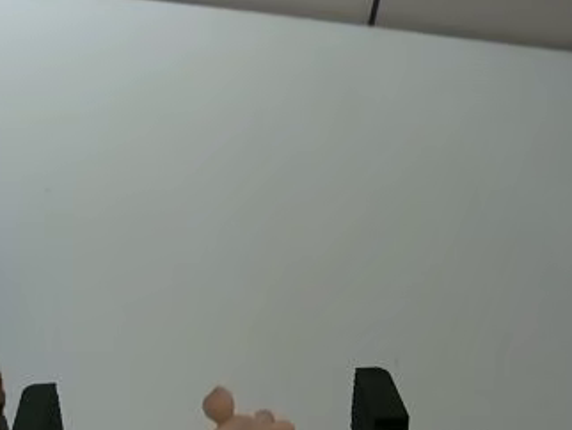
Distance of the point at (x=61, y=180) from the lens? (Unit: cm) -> The camera is 35.4 centimeters from the point at (x=61, y=180).
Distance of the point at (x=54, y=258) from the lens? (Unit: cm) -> The camera is 31.8 centimeters from the point at (x=54, y=258).
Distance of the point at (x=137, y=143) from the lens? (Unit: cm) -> The camera is 38.2 centimeters from the point at (x=137, y=143).
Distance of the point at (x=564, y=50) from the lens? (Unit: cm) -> The camera is 51.3 centimeters from the point at (x=564, y=50).
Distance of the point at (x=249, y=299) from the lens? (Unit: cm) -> The camera is 31.9 centimeters from the point at (x=249, y=299).
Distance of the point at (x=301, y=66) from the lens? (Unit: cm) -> The camera is 45.1 centimeters from the point at (x=301, y=66).
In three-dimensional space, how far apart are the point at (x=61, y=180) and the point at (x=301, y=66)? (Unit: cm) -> Approximately 17.6 centimeters.
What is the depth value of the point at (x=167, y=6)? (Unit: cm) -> I'd say 48.7 centimeters.
